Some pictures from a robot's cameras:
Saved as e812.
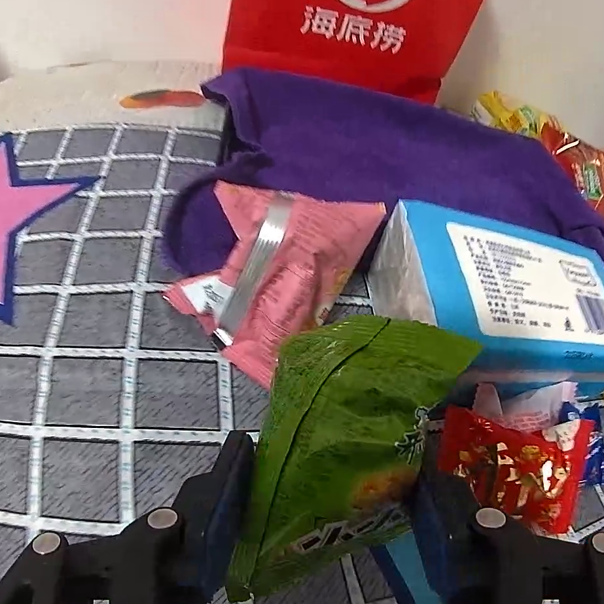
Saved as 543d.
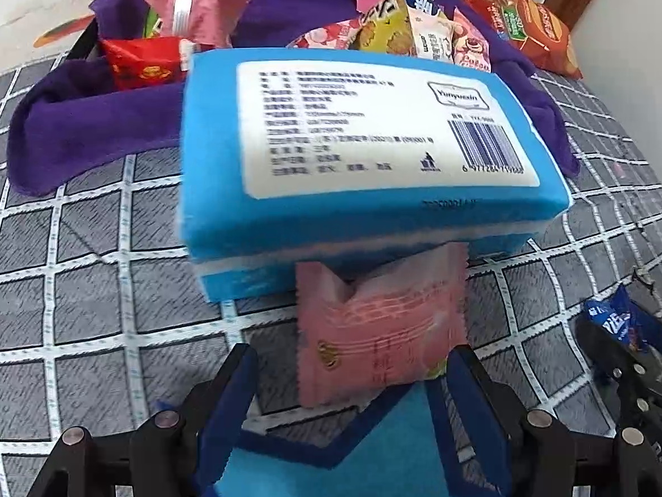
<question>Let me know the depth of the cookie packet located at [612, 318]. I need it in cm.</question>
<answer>16.1 cm</answer>
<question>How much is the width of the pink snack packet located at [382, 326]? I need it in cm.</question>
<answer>4.4 cm</answer>
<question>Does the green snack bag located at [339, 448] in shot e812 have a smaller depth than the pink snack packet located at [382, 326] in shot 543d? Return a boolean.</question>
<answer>True</answer>
